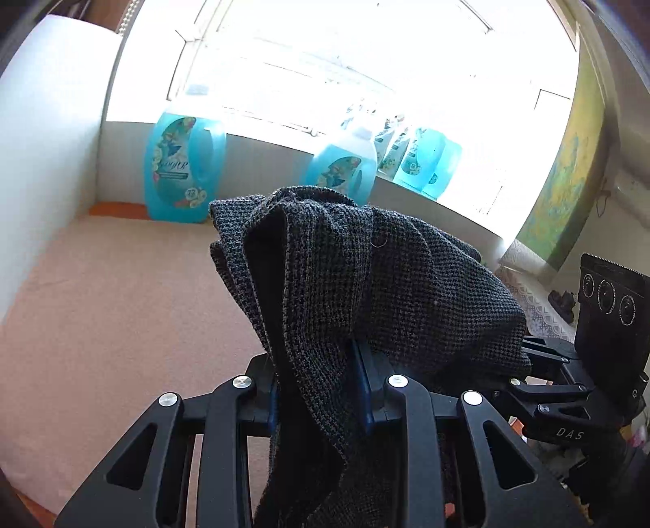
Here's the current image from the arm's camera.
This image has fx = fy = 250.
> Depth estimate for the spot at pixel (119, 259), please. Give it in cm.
roughly 29.1 cm
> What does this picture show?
A black gripper holds a bunched dark grey checked cloth over a pinkish-beige surface, with blue bottles and pouches standing by a bright window.
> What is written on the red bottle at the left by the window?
The bottle at the left by the window is blue, not red.
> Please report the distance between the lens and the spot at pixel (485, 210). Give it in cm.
roughly 181.3 cm
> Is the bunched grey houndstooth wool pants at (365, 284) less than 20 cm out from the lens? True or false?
true
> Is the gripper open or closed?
Partly open, around dark fabric
